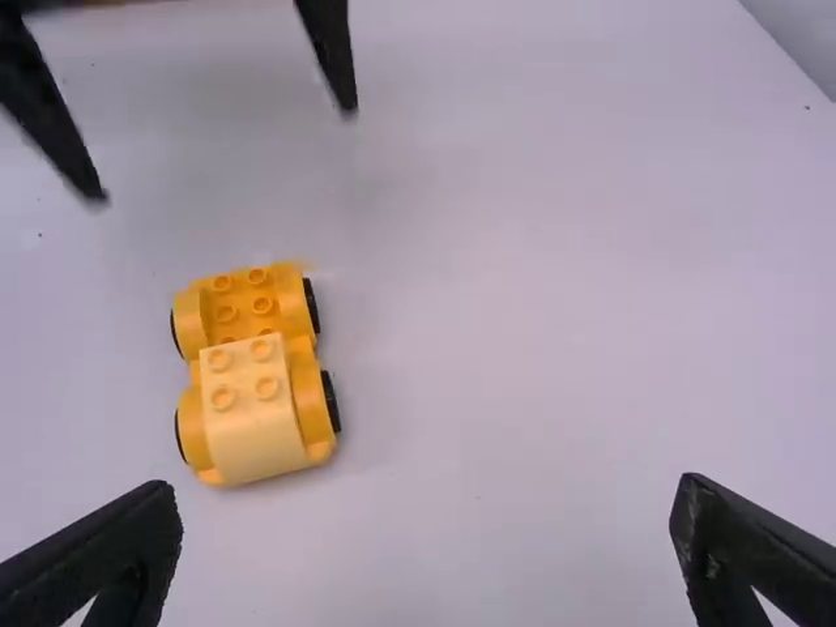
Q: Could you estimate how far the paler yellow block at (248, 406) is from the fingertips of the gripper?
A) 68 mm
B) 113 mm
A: B
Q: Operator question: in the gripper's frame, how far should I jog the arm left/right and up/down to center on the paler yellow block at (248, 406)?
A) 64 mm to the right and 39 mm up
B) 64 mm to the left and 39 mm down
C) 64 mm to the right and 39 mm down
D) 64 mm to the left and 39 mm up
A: B
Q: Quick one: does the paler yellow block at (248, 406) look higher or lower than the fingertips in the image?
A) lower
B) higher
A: B
